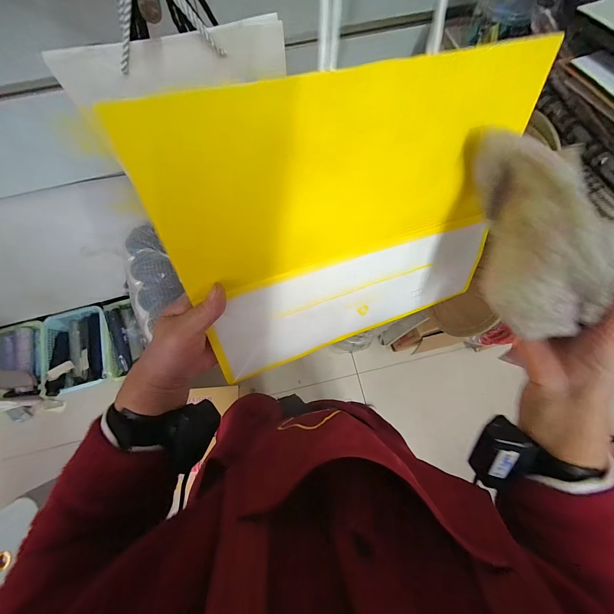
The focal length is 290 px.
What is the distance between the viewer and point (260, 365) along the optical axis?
306 millimetres

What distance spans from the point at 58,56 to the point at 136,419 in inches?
13.12

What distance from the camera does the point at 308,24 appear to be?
1.815ft

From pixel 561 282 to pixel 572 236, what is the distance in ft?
0.11

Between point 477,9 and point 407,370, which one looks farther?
point 407,370

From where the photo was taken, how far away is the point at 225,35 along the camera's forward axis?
275 mm

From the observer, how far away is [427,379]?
1359 millimetres

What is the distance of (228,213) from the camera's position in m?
0.20

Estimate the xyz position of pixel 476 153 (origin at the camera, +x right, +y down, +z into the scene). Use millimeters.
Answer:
(141, -128, 242)

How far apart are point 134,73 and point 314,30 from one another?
0.45 m

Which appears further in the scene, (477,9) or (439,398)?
(439,398)

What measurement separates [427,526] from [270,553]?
107 millimetres

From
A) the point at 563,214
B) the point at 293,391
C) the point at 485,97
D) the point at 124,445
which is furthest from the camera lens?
the point at 293,391

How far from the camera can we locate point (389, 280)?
12.46 inches

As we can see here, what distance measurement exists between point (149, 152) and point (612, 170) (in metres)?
0.54

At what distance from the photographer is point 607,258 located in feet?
0.67

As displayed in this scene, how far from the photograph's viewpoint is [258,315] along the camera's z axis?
274 mm

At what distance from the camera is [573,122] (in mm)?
403

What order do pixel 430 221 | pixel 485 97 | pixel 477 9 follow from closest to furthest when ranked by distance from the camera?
pixel 485 97
pixel 430 221
pixel 477 9

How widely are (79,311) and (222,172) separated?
58.92 inches

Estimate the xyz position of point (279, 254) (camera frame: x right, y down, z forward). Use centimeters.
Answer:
(-2.3, -4.4, 23.9)

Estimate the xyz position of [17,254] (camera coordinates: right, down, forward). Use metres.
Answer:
(-1.150, -0.210, 1.150)
